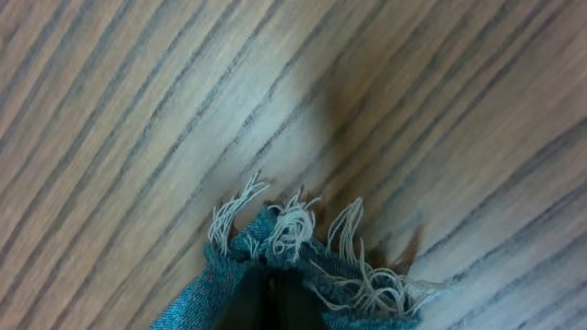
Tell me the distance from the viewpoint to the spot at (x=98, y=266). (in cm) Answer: The range from the camera to the spot at (x=98, y=266) is 10.9 cm.
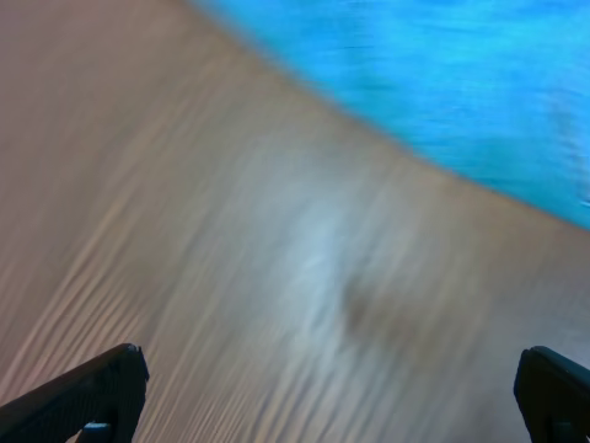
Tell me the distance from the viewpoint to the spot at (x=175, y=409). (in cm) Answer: The range from the camera to the spot at (x=175, y=409) is 25.4 cm.
